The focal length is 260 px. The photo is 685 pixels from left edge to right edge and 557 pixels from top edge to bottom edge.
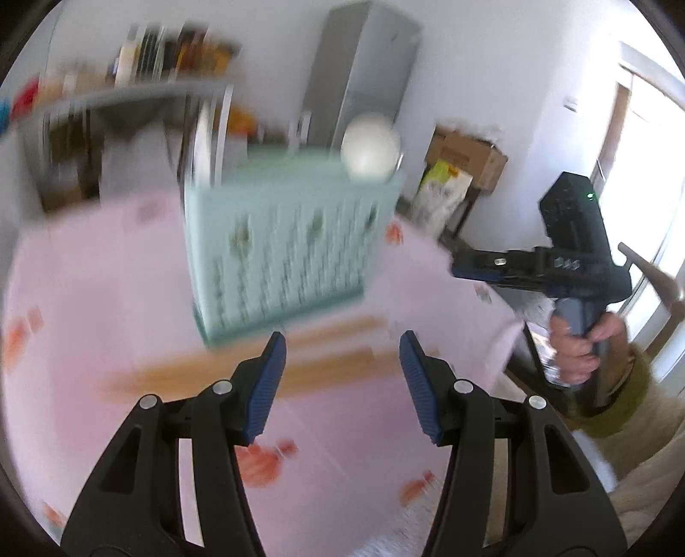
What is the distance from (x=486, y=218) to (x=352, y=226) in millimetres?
1785

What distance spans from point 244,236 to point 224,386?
107 mm

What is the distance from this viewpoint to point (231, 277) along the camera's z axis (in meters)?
0.17

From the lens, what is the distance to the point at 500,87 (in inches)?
49.60

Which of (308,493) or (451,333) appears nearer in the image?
(308,493)

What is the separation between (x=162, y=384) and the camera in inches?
6.03

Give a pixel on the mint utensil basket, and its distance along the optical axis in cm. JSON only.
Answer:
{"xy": [291, 240], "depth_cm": 19.0}

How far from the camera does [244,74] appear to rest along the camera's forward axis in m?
1.56

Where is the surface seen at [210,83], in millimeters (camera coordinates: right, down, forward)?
(-483, -684, 679)

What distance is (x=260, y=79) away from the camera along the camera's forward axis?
167.3 centimetres

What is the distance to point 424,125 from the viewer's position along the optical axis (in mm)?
1860

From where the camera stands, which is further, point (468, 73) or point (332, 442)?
point (468, 73)

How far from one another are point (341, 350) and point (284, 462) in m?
0.12

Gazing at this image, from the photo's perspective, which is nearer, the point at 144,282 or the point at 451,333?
the point at 144,282

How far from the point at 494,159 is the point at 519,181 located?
283 millimetres

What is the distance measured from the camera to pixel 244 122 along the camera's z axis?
5.582 ft

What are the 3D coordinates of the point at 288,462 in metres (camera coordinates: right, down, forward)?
(-0.038, 0.129, 0.142)

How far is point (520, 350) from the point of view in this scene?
351mm
